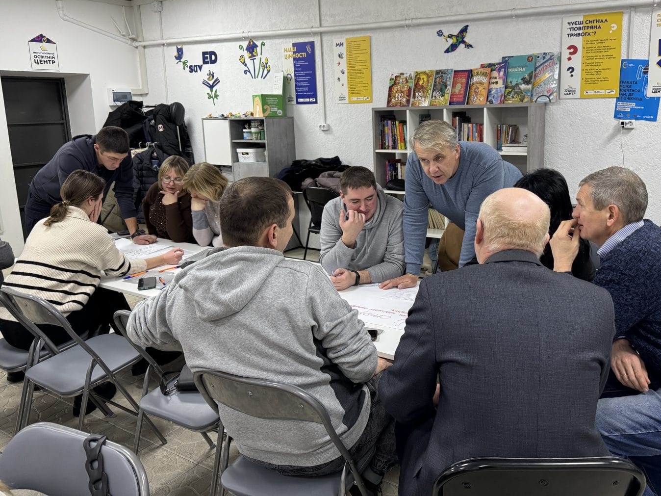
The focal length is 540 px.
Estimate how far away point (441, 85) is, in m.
5.004
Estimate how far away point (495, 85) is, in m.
4.730
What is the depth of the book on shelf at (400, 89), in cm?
527.7
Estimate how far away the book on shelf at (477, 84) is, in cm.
480.5
